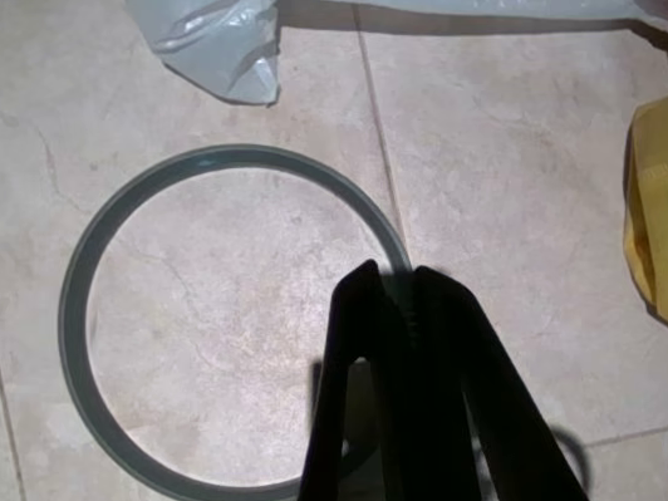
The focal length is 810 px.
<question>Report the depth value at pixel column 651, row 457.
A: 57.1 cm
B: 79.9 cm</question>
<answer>A: 57.1 cm</answer>
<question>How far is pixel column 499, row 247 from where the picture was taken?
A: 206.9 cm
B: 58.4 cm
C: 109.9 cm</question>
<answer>B: 58.4 cm</answer>
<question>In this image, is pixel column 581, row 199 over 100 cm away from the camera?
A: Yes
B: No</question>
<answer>B: No</answer>
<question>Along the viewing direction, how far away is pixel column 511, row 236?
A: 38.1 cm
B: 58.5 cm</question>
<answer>B: 58.5 cm</answer>
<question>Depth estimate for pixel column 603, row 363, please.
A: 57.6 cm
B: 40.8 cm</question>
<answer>A: 57.6 cm</answer>
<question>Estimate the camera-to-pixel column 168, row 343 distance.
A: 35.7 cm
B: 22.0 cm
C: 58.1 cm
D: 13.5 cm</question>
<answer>C: 58.1 cm</answer>
